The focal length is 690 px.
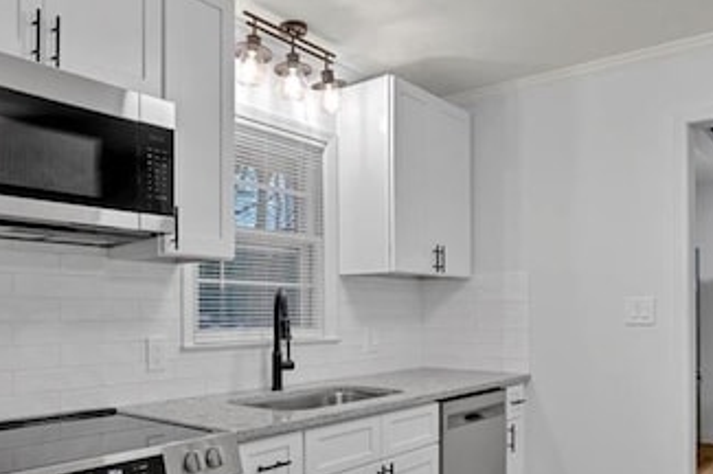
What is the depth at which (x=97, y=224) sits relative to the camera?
6.43 feet

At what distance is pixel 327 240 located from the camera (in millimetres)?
3521

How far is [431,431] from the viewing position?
294 centimetres

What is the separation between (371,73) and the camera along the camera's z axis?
3.83 meters

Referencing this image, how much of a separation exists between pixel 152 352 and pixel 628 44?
104 inches

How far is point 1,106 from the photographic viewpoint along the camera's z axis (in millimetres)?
1762

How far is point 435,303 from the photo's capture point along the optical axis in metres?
4.13

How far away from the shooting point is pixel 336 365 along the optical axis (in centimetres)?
343

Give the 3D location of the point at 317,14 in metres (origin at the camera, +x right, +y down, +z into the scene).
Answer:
(-0.18, -0.93, 3.09)

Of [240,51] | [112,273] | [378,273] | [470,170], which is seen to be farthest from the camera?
[470,170]

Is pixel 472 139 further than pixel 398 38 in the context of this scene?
Yes

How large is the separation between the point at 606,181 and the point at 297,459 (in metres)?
2.29

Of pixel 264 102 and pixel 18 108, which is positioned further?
pixel 264 102

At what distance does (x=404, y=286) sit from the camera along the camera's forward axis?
4.02m

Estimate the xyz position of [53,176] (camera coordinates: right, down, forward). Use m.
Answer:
(-0.83, -0.16, 1.86)

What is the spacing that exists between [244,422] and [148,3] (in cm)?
135

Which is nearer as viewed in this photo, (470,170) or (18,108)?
(18,108)

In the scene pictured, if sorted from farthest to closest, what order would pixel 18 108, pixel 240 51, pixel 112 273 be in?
1. pixel 240 51
2. pixel 112 273
3. pixel 18 108

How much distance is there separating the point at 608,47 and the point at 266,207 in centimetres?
183

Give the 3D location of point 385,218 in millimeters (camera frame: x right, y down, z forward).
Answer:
(129, -79, 3411)

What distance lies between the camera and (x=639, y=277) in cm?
353

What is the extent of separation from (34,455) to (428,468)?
178cm

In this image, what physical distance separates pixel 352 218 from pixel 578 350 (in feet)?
4.50
